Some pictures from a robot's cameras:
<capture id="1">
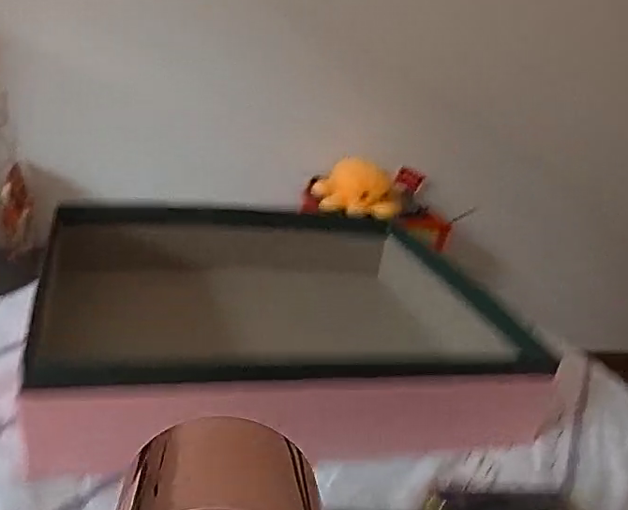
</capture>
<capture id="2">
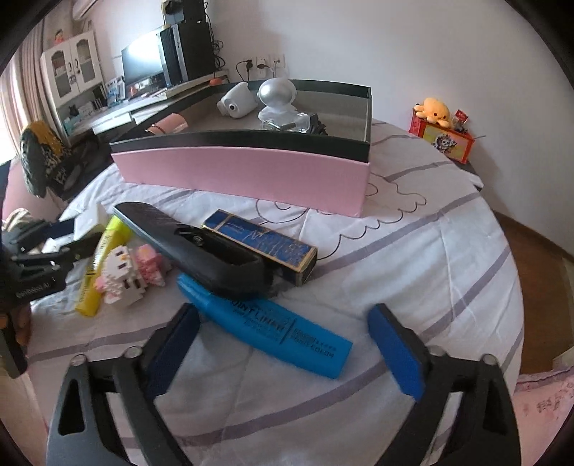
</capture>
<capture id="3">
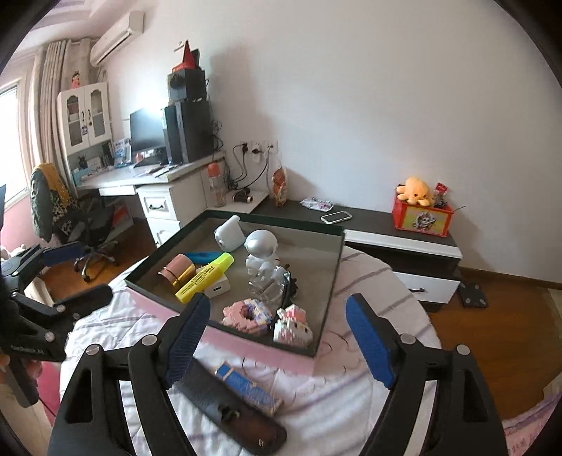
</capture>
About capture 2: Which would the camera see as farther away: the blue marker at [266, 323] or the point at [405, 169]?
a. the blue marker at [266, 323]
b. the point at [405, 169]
b
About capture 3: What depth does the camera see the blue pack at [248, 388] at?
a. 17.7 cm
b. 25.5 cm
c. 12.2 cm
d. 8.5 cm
a
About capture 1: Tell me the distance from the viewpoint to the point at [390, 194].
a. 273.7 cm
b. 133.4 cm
b
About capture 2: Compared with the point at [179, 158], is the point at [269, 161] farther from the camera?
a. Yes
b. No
b
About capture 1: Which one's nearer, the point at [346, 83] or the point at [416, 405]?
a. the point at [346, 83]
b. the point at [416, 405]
b
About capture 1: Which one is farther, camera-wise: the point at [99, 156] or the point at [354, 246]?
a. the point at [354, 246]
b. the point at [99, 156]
b
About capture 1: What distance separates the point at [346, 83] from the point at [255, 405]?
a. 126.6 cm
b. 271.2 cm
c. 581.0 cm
a
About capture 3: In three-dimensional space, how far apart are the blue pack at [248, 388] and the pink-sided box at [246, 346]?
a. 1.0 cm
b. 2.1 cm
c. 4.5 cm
c
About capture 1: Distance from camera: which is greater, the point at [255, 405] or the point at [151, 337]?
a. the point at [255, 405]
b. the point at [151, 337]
b
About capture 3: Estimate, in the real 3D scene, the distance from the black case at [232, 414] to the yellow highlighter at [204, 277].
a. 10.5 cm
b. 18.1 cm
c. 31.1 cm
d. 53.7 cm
b
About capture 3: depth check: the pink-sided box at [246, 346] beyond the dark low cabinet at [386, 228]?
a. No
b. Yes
a
